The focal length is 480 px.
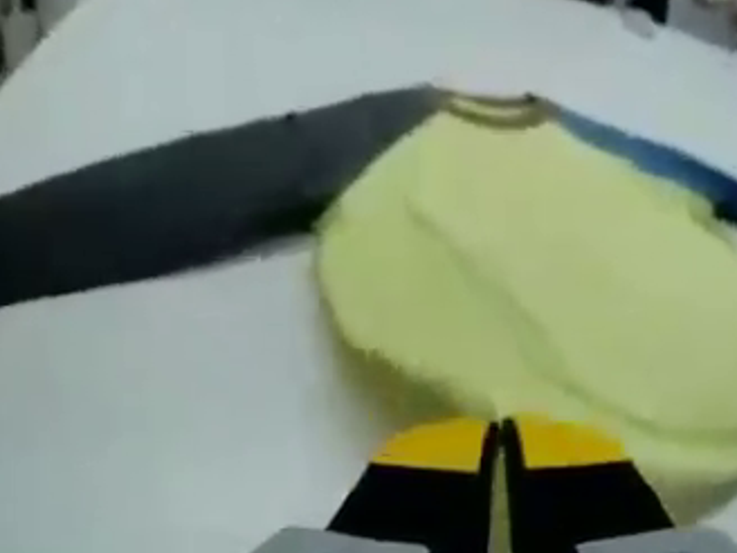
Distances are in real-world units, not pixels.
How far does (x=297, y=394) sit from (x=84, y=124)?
17.6 cm

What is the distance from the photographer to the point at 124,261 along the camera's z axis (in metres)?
0.163

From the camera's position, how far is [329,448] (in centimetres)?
13.0

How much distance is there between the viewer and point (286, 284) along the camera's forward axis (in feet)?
0.540

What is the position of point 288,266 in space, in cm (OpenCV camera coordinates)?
(-2.8, -0.3, 16.9)

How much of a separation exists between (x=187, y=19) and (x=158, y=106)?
4.36 inches

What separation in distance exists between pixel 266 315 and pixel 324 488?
59 mm

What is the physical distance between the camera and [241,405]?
135 mm

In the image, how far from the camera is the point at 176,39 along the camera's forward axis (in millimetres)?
261

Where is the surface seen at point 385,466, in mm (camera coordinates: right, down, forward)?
(2, 39, 94)

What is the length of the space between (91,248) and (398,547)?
157mm

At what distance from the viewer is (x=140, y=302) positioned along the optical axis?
0.502 feet

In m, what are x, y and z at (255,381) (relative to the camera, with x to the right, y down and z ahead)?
(-0.035, 0.032, 0.140)

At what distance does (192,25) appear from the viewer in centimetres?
27.6

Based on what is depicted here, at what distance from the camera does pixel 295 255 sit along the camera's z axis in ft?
0.567

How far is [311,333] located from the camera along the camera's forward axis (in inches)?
6.05
